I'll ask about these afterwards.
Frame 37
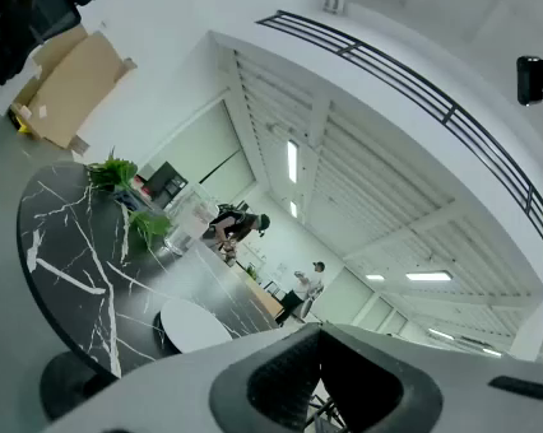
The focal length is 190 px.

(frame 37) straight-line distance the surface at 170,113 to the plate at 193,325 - 12 feet
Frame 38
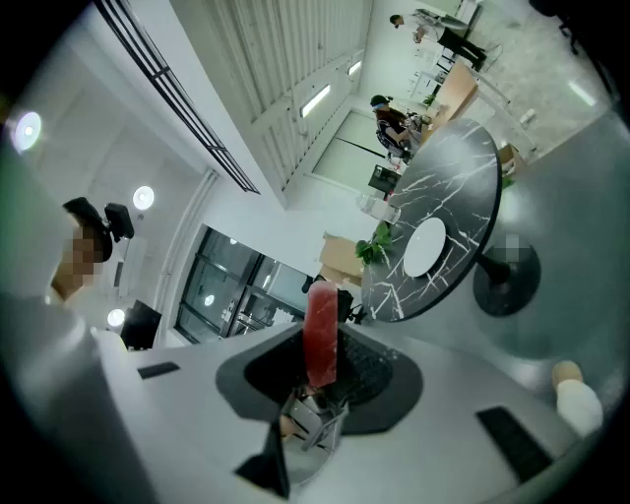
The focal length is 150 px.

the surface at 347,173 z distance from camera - 13 feet
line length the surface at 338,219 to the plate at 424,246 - 11 feet
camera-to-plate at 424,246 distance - 1 foot
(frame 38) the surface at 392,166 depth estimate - 13 feet
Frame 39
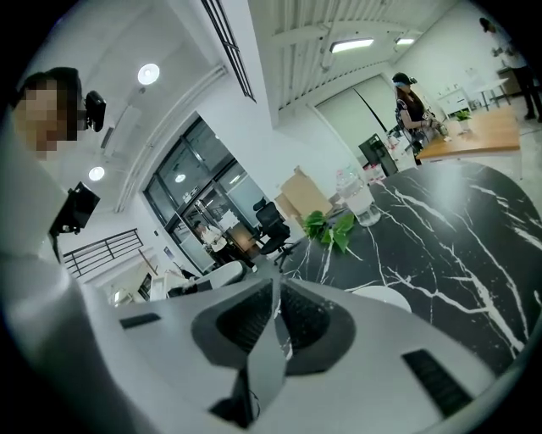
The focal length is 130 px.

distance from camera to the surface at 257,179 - 10 feet
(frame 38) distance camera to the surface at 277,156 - 9 feet
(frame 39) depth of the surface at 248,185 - 11 feet
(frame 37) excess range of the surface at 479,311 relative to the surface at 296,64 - 1 foot
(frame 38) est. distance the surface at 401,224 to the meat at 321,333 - 2 feet
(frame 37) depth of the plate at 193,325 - 1 foot
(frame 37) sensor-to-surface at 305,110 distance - 9 feet
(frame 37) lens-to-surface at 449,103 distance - 5 feet
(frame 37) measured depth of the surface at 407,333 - 14 feet
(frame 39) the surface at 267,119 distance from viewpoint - 9 feet
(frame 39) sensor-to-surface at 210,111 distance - 9 feet
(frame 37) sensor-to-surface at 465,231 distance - 5 feet
